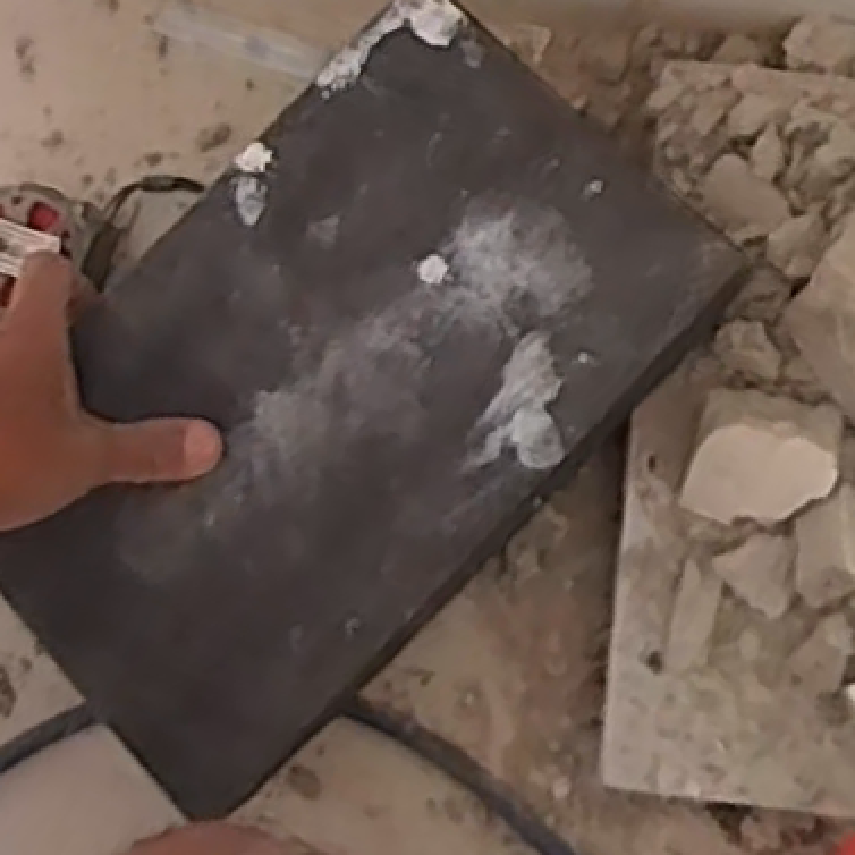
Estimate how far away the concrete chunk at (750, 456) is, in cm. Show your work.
Endpoints: (685, 469), (839, 469)
Actual span ≈ 6.1 cm
Apparent span = 839 - 685 = 154 px
Focal length ≈ 1320 px
Distance from the camera = focal length * actual span / apparent span = 1320 * 6.1 / 154 = 52.3 cm
